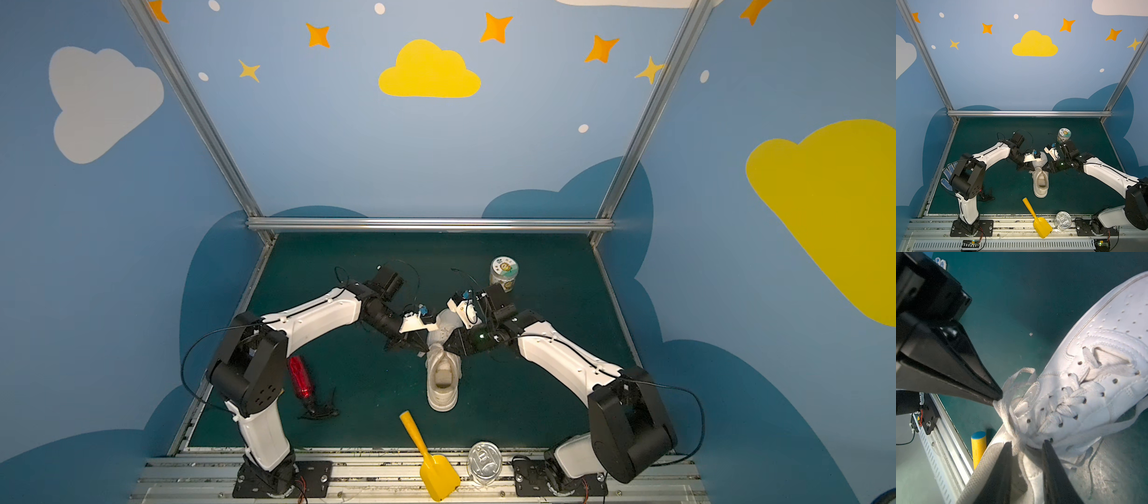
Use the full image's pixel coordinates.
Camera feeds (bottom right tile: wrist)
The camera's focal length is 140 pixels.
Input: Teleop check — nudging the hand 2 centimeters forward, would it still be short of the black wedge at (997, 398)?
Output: Yes.
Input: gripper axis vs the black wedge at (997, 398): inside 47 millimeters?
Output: Yes.
